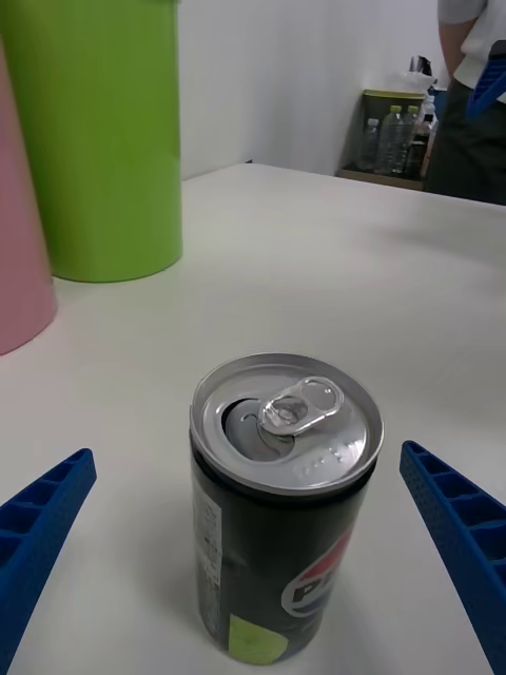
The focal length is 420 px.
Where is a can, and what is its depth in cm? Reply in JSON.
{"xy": [284, 496], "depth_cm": 9.5}
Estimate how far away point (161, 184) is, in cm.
37.1
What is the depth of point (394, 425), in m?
0.25
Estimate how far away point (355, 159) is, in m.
1.50
